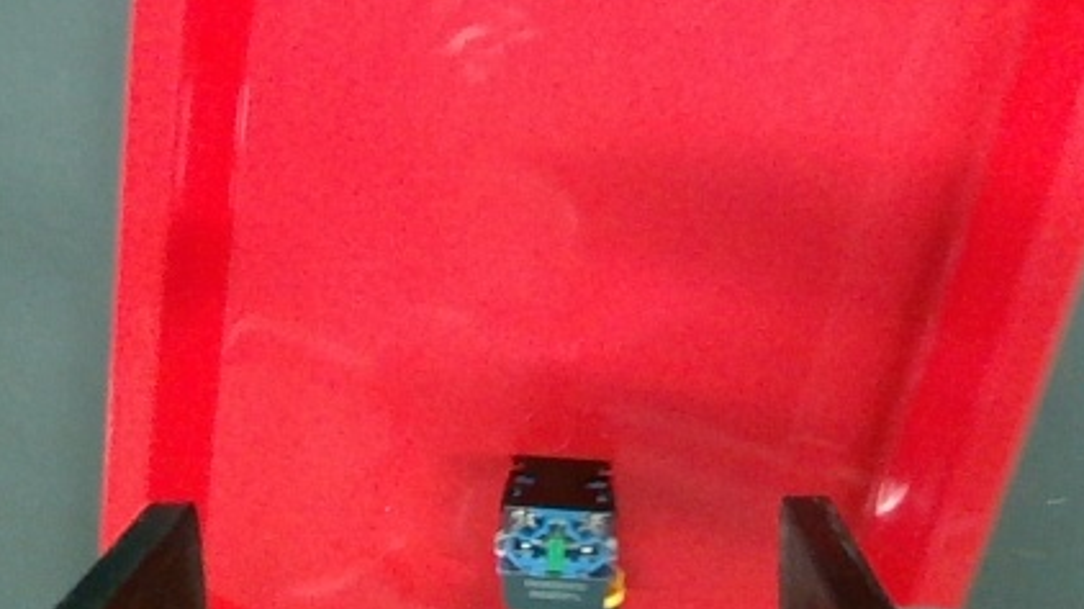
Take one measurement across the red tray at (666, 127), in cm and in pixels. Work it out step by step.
Real span ~ 26.7 cm
Opposite edges: (123, 210), (1038, 386)
Span in pixels = sqrt((1038 - 123)**2 + (386 - 210)**2) = 932 px
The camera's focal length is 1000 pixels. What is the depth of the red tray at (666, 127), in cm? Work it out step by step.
Depth = focal length * real span / span in pixels = 1000 * 26.7 / 932 = 28.6 cm
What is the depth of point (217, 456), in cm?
33.7
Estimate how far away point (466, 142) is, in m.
0.300
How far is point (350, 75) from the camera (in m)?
0.296
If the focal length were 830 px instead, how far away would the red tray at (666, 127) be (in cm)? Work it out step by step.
Depth = focal length * real span / span in pixels = 830 * 26.7 / 932 = 23.8 cm
